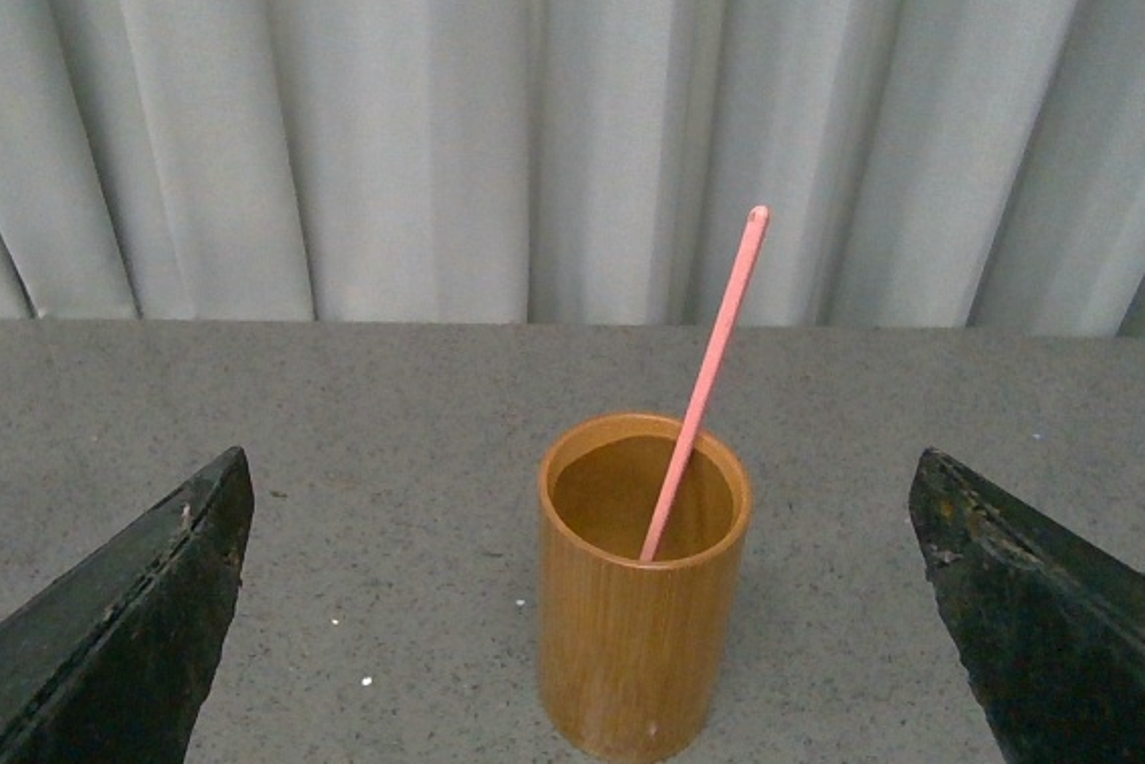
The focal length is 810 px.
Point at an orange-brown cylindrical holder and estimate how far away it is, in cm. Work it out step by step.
Location: (631, 631)
Edge pixels: (542, 588), (734, 588)
Size in pixels = 734 - 542 = 192 px
Physical size: about 7.2 cm
Depth = focal length * physical size / size in pixels = 810 * 7.2 / 192 = 30.4 cm
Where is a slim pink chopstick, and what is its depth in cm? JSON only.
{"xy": [752, 239], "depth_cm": 27.6}
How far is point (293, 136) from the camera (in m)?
0.58
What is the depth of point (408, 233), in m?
0.60
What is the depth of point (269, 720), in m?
0.36
